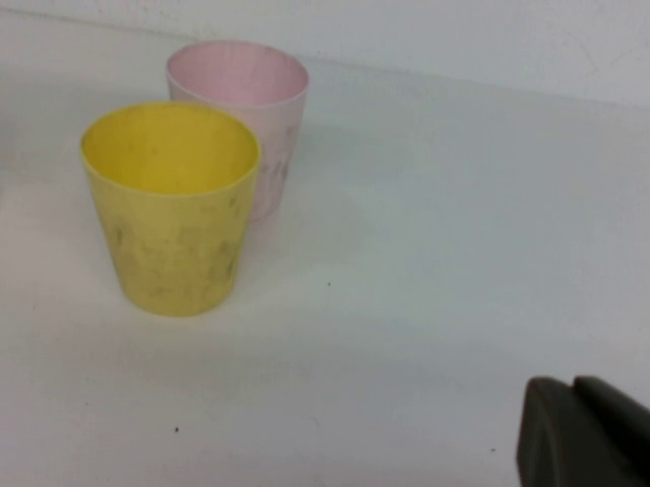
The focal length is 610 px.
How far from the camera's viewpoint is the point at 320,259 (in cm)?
35.8

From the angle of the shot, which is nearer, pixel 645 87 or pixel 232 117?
pixel 232 117

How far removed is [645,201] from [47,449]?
1.378 feet

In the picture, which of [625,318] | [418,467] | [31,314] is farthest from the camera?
[625,318]

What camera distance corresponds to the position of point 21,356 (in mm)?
280

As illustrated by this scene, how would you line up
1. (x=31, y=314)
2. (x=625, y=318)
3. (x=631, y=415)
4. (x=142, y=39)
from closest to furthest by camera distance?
(x=631, y=415) → (x=31, y=314) → (x=625, y=318) → (x=142, y=39)

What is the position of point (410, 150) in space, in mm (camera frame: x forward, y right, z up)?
(466, 66, 80)

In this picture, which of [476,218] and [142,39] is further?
[142,39]

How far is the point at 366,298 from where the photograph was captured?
339 mm

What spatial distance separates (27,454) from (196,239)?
0.108m

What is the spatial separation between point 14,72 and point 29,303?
248mm

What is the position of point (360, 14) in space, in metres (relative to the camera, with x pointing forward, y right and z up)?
(0.544, 0.032, 0.213)

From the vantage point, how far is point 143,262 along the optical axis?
27.6 cm

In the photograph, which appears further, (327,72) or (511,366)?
(327,72)

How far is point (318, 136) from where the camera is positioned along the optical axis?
463 mm

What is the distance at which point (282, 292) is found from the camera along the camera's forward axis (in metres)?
0.333

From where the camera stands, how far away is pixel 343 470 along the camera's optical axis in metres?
0.260

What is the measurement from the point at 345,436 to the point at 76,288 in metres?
0.155

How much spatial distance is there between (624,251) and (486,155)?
12.4cm

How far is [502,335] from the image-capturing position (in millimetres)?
332

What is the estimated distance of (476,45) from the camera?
55.6 cm

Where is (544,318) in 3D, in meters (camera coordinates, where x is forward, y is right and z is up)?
(0.347, 0.124, -0.034)

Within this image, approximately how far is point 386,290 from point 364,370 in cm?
6.0
